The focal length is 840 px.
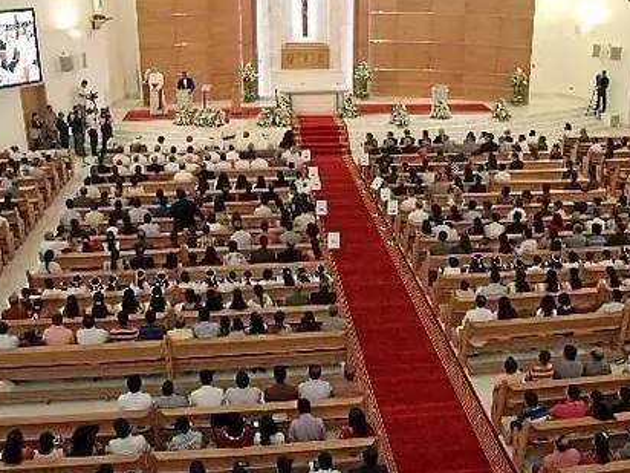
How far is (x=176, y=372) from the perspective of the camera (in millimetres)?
9235

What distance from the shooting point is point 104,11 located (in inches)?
928

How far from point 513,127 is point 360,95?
4867 millimetres

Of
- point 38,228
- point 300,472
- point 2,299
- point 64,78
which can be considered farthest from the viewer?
point 64,78

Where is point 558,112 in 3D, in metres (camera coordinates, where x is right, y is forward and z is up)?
(7.04, 23.78, 3.58)

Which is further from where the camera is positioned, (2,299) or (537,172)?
(537,172)

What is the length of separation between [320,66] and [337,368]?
15448 mm

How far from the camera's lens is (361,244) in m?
13.5

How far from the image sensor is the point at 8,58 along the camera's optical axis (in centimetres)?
1816

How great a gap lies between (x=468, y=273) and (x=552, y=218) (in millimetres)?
2663

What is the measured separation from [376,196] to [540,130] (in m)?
8.45

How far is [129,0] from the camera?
24.4 meters

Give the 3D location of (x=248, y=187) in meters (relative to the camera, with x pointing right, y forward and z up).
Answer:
(-1.12, 14.36, 0.83)

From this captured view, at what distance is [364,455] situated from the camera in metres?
6.92

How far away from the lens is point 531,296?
10.1 metres

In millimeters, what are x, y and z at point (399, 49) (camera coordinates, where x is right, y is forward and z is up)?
(2533, 24889, 5562)

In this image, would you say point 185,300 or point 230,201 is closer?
point 185,300

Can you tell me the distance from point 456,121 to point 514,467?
52.2ft

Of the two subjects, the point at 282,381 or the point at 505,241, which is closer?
the point at 282,381

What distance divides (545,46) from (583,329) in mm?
17891

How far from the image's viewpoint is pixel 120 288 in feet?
34.7

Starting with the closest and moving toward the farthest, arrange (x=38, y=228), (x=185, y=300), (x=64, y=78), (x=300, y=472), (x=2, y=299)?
(x=300, y=472) → (x=185, y=300) → (x=2, y=299) → (x=38, y=228) → (x=64, y=78)

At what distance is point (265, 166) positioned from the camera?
1618 centimetres
